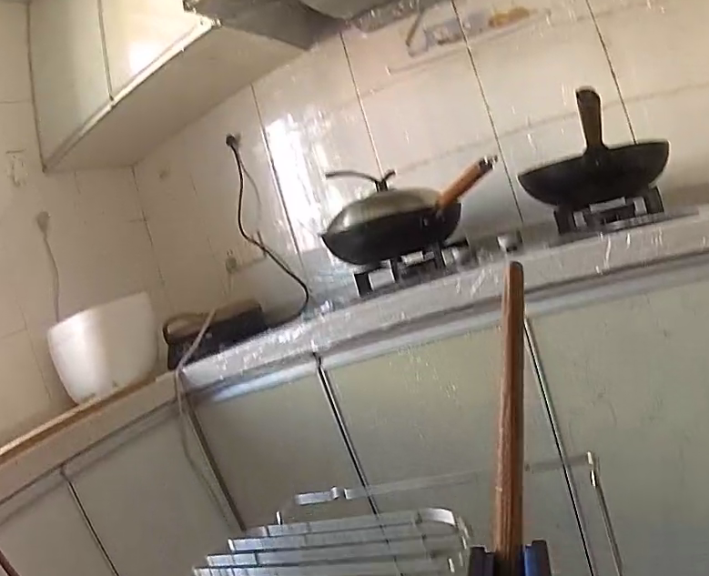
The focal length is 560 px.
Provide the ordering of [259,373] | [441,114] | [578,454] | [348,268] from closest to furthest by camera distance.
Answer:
1. [578,454]
2. [259,373]
3. [441,114]
4. [348,268]

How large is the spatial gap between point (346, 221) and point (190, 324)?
0.529 m

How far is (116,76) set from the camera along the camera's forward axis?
1.415m

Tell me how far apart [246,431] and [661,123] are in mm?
1191

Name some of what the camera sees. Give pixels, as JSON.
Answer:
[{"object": "rack", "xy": [329, 554]}, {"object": "chopstick", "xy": [507, 409]}]

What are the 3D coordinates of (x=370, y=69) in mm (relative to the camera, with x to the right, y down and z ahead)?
(14, -619, 1513)

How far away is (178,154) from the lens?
73.61 inches

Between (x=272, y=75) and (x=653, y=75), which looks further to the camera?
(x=272, y=75)

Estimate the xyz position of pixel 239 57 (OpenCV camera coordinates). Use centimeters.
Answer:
(-35.3, -65.6, 148.4)

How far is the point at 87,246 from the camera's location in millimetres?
1735

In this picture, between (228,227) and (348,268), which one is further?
(228,227)

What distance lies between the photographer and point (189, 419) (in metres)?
1.211

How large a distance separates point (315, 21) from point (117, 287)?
1031mm

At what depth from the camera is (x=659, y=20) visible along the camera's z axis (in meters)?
1.146

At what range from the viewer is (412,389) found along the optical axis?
37.83 inches

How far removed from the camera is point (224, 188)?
1.792 meters

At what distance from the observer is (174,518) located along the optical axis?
107.4 centimetres

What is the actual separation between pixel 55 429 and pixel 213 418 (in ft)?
1.225
